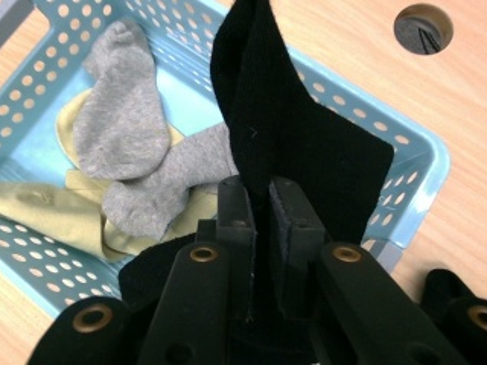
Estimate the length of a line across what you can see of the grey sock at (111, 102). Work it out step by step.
Real span ≈ 6.2 cm
Edge pixels: (81, 109), (157, 93)
Span in pixels = √((157 − 81)² + (109 − 93)²) = 78 px
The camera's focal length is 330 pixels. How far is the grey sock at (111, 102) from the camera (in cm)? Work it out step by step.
Depth = focal length × real span ÷ span in pixels = 330 × 6.2 ÷ 78 = 26.2 cm
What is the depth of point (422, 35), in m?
0.29
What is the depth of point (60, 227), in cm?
23.0
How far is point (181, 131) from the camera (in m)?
0.28
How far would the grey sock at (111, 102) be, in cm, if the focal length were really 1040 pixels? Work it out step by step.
Depth = focal length × real span ÷ span in pixels = 1040 × 6.2 ÷ 78 = 82.7 cm
